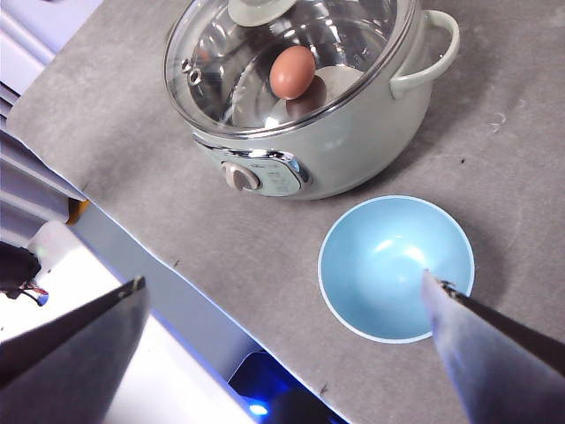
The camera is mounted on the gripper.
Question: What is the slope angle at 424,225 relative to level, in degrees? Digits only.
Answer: 64

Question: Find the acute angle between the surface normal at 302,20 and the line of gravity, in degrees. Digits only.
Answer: 73

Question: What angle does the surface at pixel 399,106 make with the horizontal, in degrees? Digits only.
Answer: 88

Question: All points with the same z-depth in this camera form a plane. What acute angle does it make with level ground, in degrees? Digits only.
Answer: 33

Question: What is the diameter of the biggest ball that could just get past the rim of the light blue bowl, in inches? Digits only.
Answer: 4.4

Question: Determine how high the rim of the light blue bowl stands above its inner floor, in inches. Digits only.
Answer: 1.9

